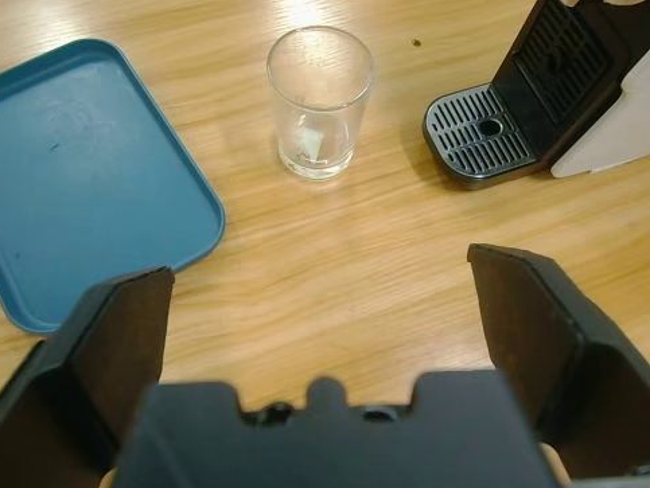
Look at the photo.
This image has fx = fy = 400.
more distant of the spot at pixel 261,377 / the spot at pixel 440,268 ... spot at pixel 440,268
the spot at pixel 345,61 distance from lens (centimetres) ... 31.2
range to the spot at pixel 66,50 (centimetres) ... 36.5
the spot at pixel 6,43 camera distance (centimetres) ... 38.0
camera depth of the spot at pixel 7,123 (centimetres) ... 34.3
